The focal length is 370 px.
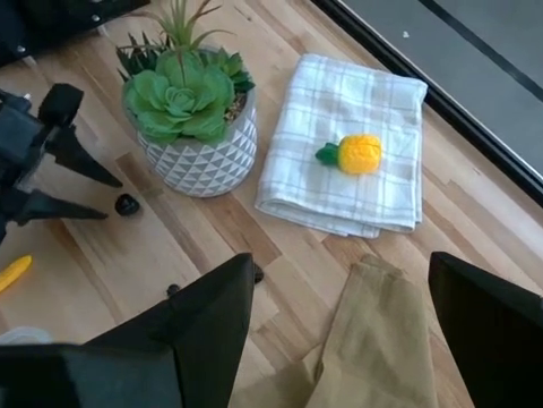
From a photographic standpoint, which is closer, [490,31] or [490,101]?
[490,101]

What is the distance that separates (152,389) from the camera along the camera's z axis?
0.05m

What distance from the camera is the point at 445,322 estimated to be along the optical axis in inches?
3.57

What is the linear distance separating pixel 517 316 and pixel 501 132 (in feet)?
6.04

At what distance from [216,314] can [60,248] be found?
43.5 centimetres

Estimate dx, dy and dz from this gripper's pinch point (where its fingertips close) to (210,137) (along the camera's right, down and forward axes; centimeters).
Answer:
(-7.7, -7.9, 23.7)

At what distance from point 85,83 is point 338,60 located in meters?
0.36

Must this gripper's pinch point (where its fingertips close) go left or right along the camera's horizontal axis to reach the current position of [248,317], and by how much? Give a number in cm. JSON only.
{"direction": "left", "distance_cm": 2.9}

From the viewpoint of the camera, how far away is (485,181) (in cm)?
48.6

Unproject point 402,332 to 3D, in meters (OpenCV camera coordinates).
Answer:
(0.146, 0.143, 0.394)

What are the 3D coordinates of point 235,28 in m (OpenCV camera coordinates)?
(-0.055, -0.277, 0.590)

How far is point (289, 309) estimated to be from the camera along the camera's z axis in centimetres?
41.8

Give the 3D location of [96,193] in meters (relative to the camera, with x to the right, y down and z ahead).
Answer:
(-0.212, -0.013, 0.474)

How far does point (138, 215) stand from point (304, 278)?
0.703 ft

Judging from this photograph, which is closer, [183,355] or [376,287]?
[183,355]

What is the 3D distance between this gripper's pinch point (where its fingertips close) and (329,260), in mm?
341

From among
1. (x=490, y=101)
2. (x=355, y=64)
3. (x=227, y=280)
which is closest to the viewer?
(x=227, y=280)

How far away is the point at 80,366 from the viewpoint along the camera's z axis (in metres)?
0.04

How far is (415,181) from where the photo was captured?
0.47 meters

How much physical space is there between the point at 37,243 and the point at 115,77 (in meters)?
0.25

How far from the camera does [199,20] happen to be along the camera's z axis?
1.951ft

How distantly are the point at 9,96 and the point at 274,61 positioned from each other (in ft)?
1.14

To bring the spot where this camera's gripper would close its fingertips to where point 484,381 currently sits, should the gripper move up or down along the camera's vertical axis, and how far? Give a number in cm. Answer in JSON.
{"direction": "down", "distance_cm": 2.0}

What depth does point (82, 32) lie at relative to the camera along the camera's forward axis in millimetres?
566

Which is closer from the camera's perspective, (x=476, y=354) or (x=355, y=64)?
(x=476, y=354)

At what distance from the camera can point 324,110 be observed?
19.82 inches

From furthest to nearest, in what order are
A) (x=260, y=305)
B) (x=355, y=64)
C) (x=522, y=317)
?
1. (x=355, y=64)
2. (x=260, y=305)
3. (x=522, y=317)
